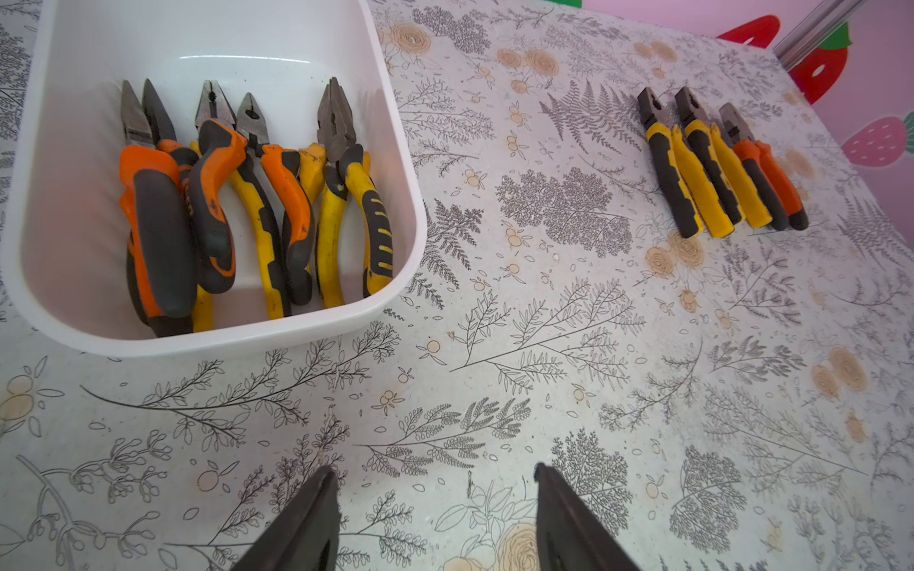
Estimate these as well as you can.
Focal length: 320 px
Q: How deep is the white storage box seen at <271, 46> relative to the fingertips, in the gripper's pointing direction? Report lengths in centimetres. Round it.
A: ~21 centimetres
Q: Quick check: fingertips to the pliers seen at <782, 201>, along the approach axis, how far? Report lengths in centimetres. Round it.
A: ~28 centimetres
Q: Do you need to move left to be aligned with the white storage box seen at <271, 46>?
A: Yes
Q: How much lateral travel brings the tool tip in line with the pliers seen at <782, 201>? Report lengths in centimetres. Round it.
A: Right by 35 centimetres
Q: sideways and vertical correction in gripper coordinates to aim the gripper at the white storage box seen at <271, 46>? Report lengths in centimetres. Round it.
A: Left by 12 centimetres, up by 13 centimetres
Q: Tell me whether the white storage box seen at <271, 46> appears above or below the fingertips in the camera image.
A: Above
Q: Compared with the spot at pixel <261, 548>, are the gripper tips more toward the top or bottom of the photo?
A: Top
